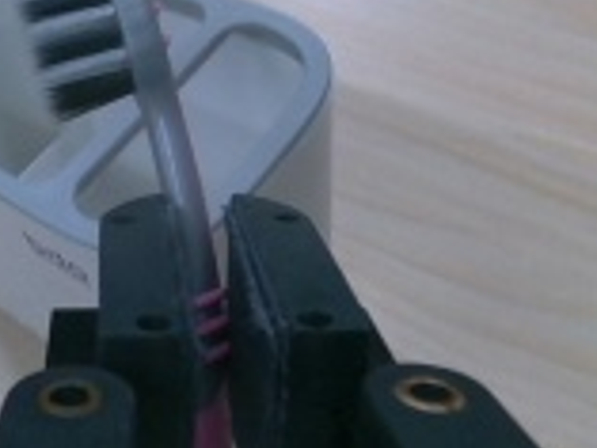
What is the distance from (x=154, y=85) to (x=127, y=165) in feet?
0.325

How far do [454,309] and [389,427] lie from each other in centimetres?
21.9

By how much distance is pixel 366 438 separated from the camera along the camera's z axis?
0.073 metres

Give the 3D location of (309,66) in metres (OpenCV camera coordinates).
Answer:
(0.002, -0.036, 0.191)

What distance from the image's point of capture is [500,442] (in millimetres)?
69

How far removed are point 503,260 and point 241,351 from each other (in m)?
0.216

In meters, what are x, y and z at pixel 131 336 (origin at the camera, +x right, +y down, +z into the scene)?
(-0.015, 0.010, 0.075)

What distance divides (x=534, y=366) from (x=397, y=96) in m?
0.122

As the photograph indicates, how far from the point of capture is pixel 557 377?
0.269 m

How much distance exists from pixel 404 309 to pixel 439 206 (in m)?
0.044

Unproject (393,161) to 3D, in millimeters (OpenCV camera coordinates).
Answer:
(34, -24, 323)

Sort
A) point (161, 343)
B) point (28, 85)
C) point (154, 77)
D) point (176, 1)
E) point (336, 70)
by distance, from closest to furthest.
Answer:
point (161, 343) < point (154, 77) < point (176, 1) < point (28, 85) < point (336, 70)

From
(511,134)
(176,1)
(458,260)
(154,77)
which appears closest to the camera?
(154,77)

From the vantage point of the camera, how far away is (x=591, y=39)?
355 mm

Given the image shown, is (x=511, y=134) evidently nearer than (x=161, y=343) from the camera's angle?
No

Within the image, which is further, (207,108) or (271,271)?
(207,108)

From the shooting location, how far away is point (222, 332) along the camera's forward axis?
0.329ft

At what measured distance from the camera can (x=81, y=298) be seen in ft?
0.653

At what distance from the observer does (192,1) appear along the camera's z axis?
0.211 metres

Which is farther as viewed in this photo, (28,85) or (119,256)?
(28,85)

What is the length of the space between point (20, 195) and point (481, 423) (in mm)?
131

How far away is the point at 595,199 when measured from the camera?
30.8 cm

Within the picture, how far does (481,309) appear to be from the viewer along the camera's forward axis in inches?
11.19
